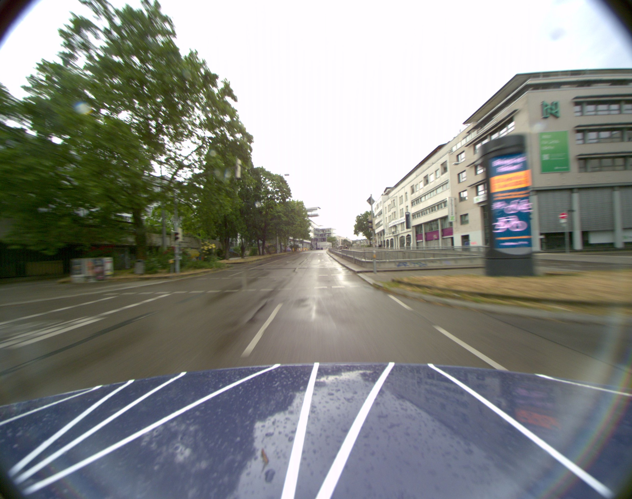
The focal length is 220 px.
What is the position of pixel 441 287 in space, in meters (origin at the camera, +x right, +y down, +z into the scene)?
(3.91, 1.11, 7.01)

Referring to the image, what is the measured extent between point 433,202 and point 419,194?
20.7 feet

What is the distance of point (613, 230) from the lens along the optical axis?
23521 millimetres

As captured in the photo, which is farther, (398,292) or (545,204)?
(545,204)

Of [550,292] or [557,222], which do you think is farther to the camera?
[557,222]

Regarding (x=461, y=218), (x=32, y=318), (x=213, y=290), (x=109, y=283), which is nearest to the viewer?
(x=32, y=318)

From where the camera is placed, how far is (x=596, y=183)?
23.3 meters

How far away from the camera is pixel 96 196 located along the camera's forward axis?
10.2 meters

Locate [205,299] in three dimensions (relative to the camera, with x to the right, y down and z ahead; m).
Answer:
(-4.08, 1.74, 8.14)

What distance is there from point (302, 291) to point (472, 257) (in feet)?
45.7

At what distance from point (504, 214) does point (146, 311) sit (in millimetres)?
12039

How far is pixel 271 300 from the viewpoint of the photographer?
24.6ft

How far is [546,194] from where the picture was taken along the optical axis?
23.6 m

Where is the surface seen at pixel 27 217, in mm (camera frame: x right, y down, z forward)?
(-16010, -1895, 12275)

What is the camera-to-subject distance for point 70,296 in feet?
30.2

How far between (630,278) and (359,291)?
8.55 m

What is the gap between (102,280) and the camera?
12985mm

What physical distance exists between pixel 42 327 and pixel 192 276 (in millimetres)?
8880

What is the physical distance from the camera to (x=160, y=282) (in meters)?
12.5

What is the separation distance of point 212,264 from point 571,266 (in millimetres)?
24749

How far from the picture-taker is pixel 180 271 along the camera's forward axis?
15.3 m

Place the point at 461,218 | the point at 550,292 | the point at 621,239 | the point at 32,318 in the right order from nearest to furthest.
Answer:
1. the point at 550,292
2. the point at 32,318
3. the point at 621,239
4. the point at 461,218

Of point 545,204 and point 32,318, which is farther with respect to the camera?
point 545,204
